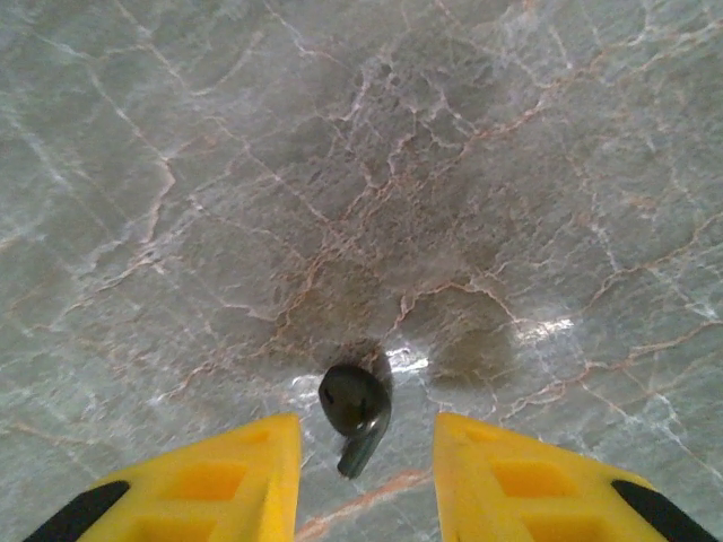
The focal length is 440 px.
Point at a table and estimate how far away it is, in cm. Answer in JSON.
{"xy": [339, 169], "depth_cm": 8.9}
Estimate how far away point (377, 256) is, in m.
0.095
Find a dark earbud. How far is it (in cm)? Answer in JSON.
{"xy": [354, 404], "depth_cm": 10.0}
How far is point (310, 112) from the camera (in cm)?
8.6
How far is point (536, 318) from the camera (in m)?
0.096
